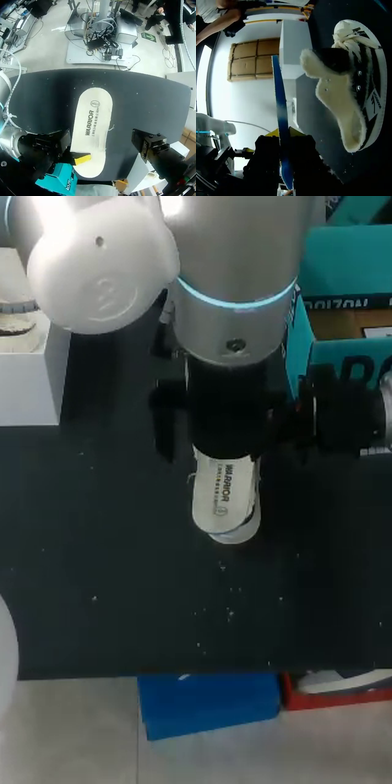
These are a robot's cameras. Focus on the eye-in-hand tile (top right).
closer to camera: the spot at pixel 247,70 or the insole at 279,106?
The insole at 279,106 is closer.

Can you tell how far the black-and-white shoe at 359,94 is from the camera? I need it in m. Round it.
I'd estimate 0.07 metres.

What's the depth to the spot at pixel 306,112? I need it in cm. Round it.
It's about 49 centimetres away.

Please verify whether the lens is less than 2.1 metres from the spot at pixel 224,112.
Yep.

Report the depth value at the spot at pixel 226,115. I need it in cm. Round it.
139 centimetres or so.

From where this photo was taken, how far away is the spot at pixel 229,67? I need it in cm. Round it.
Depth: 122 centimetres.

